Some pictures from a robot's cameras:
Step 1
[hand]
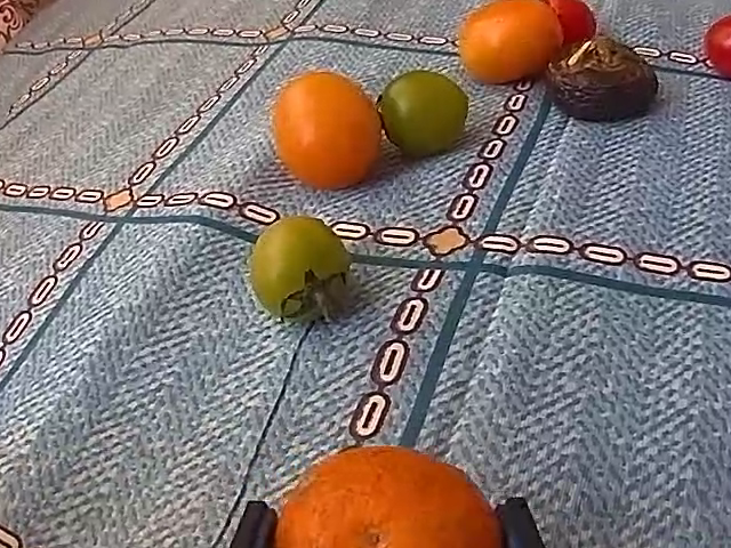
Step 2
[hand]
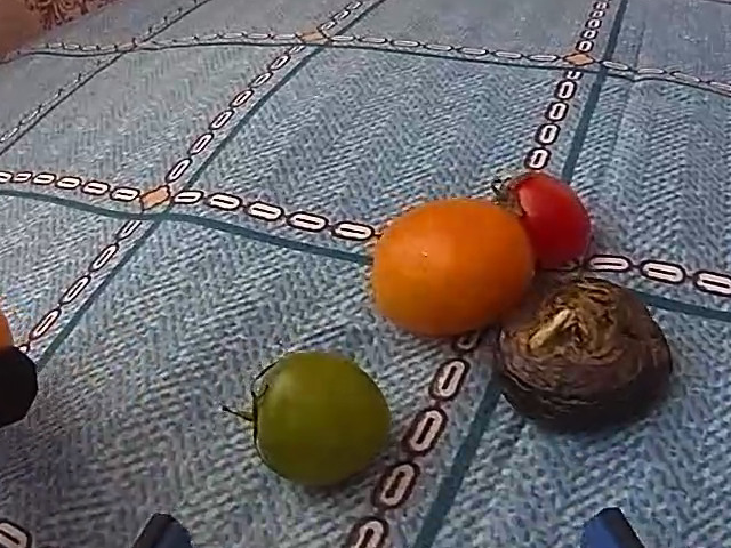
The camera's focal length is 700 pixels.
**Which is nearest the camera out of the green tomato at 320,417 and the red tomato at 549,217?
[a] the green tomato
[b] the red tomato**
a

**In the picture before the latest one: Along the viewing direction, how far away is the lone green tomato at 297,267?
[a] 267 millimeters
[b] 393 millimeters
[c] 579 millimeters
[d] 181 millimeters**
d

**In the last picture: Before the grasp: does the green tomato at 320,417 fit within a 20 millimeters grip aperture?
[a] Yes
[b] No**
b

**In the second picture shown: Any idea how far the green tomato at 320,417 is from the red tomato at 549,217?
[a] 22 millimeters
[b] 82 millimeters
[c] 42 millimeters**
b

